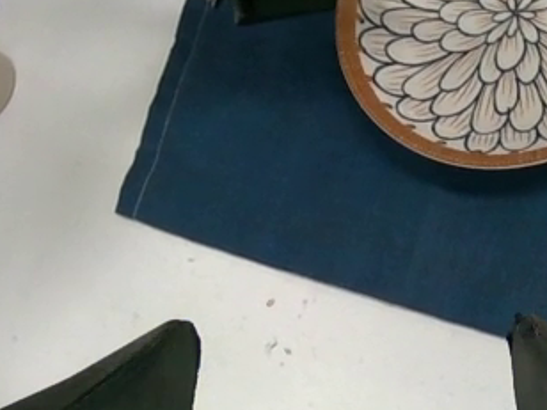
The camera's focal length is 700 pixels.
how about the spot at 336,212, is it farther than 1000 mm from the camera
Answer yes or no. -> no
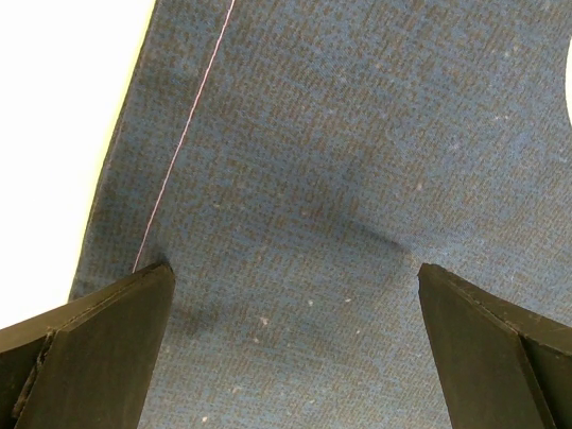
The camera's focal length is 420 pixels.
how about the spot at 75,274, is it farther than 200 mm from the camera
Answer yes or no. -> no
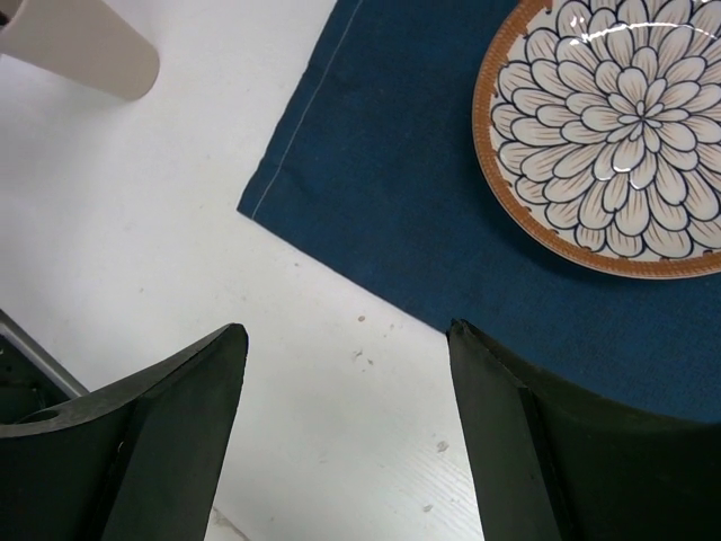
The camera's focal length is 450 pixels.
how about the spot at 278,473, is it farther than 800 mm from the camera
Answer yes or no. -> no
